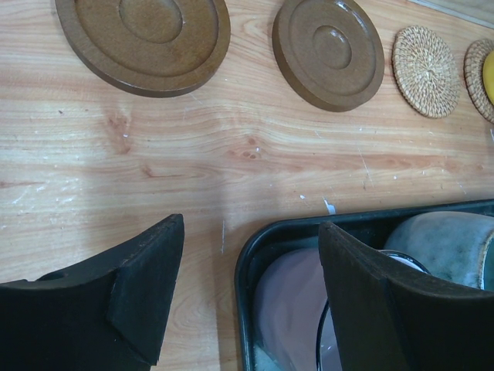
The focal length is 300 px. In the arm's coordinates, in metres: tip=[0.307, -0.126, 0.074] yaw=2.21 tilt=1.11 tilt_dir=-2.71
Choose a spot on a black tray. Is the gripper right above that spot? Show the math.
Black tray: at (282, 237)
Spot straight below the gripper: (216, 231)
Error right in the picture ≈ 0.048 m
Error up in the picture ≈ -0.003 m
Picture right, in the arm's axes = (cos(yaw), sin(yaw)) = (cos(2.21), sin(2.21)) = (-0.597, 0.803)
Picture up, in the arm's axes = (-sin(yaw), cos(yaw)) = (-0.803, -0.597)
Move = error right · picture right + error up · picture up = 0.048 · (-0.597, 0.803) + (-0.003) · (-0.803, -0.597) = (-0.026, 0.040) m
Target = tip + move = (0.307, -0.126) + (-0.026, 0.040) = (0.281, -0.086) m
Distance to move = √((-0.026)² + 0.040²) = 0.048 m
Lined up (within 0.02 m)? 0.048 ≥ 0.02, so no
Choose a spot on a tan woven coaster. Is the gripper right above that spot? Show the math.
Tan woven coaster: at (426, 71)
Spot straight below the gripper: (216, 231)
Error right in the picture ≈ 0.210 m
Error up in the picture ≈ 0.169 m
Picture right, in the arm's axes = (cos(yaw), sin(yaw)) = (cos(2.21), sin(2.21)) = (-0.597, 0.803)
Picture up, in the arm's axes = (-sin(yaw), cos(yaw)) = (-0.803, -0.597)
Move = error right · picture right + error up · picture up = 0.210 · (-0.597, 0.803) + 0.169 · (-0.803, -0.597) = (-0.261, 0.068) m
Target = tip + move = (0.307, -0.126) + (-0.261, 0.068) = (0.046, -0.058) m
Distance to move = √((-0.261)² + 0.068²) = 0.270 m
Lined up (within 0.02 m)? 0.270 ≥ 0.02, so no
